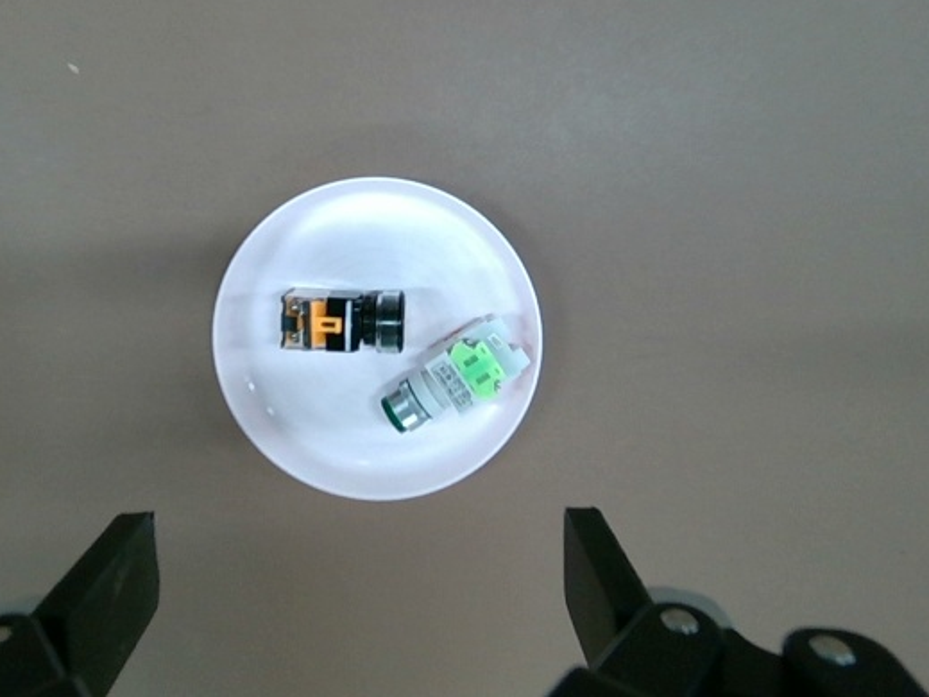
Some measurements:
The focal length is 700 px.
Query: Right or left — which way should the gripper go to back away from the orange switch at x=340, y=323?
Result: right
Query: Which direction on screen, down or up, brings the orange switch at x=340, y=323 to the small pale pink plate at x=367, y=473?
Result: down
